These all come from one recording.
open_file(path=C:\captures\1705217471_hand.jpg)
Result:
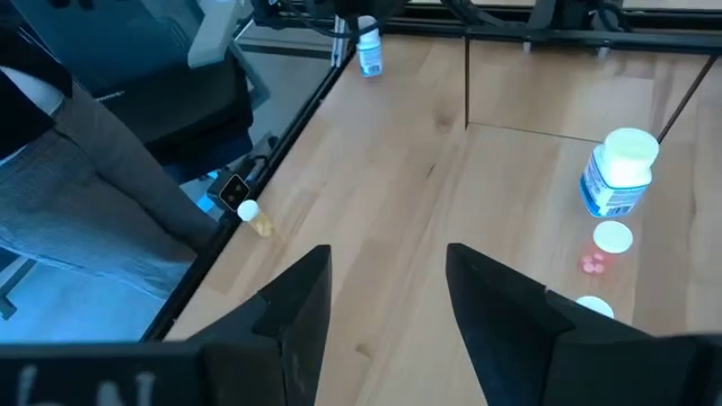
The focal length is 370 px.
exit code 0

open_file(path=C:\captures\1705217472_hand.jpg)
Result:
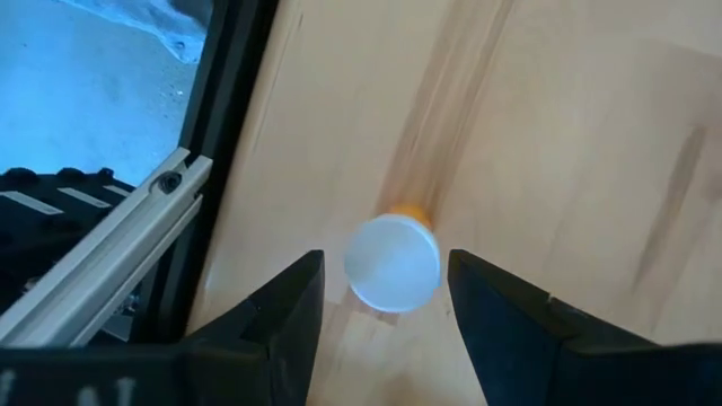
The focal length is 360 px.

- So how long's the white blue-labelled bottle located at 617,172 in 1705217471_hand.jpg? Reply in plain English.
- 9.0 centimeters or so.
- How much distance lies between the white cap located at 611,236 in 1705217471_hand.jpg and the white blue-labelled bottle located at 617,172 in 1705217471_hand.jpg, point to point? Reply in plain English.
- Around 6.0 centimeters, point to point.
